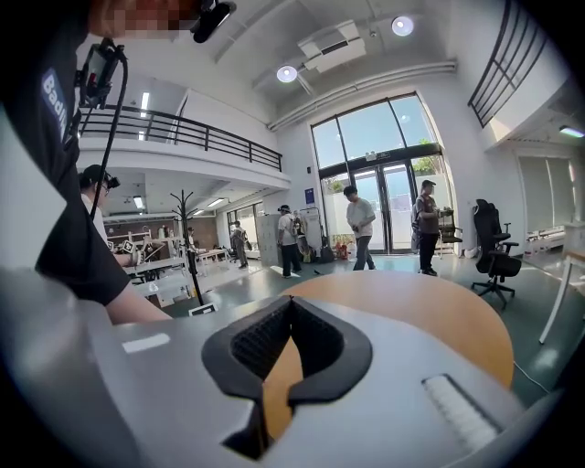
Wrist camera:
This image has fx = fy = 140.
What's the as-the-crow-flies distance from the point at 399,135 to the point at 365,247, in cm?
306.5 cm or so.
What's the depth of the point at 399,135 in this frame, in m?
The point at 399,135 sits about 2.533 m away.
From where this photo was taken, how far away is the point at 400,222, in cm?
About 289.0 cm from the camera.
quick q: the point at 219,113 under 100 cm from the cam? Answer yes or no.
No.
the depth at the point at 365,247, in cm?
It's roughly 211.1 cm from the lens.
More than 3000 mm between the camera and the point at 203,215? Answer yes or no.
Yes.
